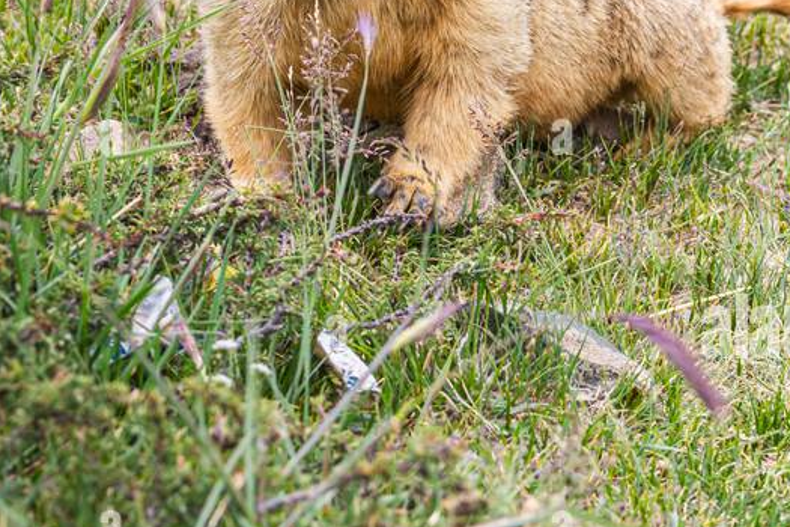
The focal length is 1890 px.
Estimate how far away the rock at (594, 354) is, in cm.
399.4
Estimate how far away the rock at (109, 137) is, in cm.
428.1
